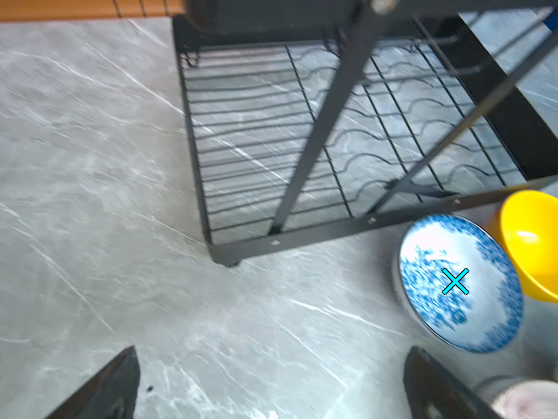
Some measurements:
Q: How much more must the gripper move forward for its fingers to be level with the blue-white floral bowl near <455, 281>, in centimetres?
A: around 16.0 cm
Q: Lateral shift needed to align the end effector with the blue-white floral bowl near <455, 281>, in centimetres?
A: right: 19.4 cm
